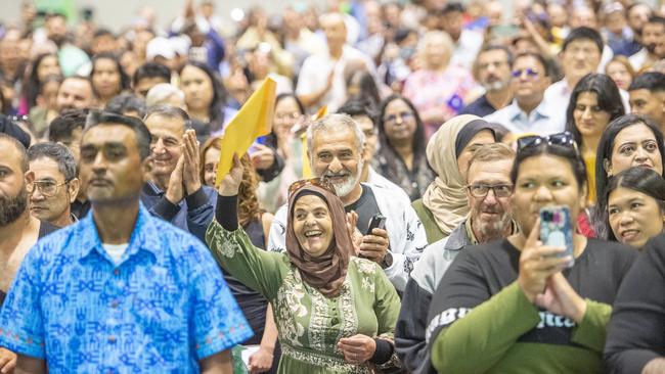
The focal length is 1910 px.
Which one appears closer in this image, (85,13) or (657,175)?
(657,175)

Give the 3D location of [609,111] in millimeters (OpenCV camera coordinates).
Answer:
(1588, -431, 10984)

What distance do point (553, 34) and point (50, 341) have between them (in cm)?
1423

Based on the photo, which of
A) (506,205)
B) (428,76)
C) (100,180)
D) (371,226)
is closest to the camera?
(100,180)

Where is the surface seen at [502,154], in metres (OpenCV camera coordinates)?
(0.63, -0.12, 7.07)

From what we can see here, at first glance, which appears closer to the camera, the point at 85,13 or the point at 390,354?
the point at 390,354

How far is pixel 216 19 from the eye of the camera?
25795mm

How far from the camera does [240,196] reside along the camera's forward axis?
9.26m

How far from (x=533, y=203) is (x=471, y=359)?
0.49 m

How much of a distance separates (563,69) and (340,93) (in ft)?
8.28

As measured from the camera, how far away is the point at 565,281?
5.49 meters

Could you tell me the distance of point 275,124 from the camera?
45.3ft

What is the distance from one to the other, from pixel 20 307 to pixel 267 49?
44.4 ft

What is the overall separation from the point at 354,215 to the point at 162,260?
294cm

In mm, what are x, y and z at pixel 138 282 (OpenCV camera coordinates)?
(-555, 274, 5483)

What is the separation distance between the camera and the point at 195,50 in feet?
61.6

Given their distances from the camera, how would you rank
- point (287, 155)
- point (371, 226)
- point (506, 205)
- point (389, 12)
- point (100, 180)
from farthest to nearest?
1. point (389, 12)
2. point (287, 155)
3. point (371, 226)
4. point (506, 205)
5. point (100, 180)

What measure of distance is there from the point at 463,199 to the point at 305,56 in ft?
40.2

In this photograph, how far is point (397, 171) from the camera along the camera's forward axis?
40.0 feet

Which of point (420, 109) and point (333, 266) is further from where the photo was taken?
point (420, 109)

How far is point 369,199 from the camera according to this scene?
9.15 metres

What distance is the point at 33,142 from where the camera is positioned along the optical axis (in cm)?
1217

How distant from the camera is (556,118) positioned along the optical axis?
1313cm
